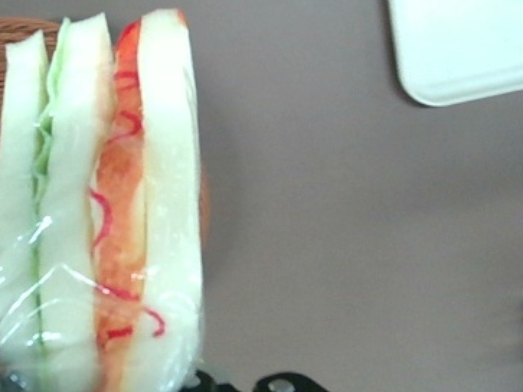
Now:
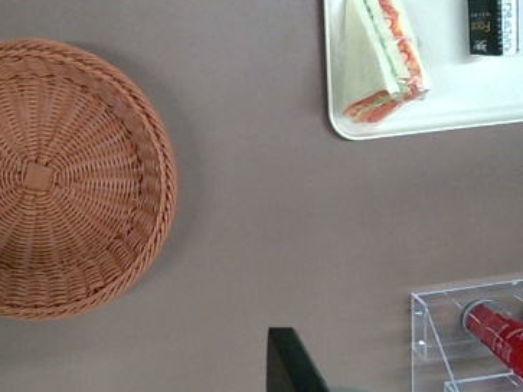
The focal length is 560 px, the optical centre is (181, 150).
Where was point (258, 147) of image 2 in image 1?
[309, 128]
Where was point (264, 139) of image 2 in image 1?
[315, 116]
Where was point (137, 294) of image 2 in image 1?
hidden
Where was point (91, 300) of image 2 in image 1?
hidden
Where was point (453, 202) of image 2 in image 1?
out of view
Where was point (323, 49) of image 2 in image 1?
out of view
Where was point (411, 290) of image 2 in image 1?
out of view
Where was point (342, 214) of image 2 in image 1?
[427, 203]
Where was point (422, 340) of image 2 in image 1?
out of view
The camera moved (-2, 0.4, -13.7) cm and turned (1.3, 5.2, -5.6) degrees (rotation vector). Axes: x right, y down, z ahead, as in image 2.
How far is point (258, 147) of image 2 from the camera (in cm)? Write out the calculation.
Same point in image 1: (309, 128)
Lens distortion: small
With the camera's turn undone = (309, 128) rotated by (-1.3, -5.2, 5.6) degrees = (257, 151)
Parallax in y = 151 - 147 = 4 px, too small to triangulate
Depth by eye ≈ 63.6 cm
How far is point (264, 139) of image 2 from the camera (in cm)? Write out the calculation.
Same point in image 1: (315, 116)
Lens distortion: small
With the camera's turn undone = (315, 116) rotated by (-1.3, -5.2, 5.6) degrees = (264, 140)
Parallax in y = 140 - 139 = 1 px, too small to triangulate
Depth by eye ≈ 63.5 cm
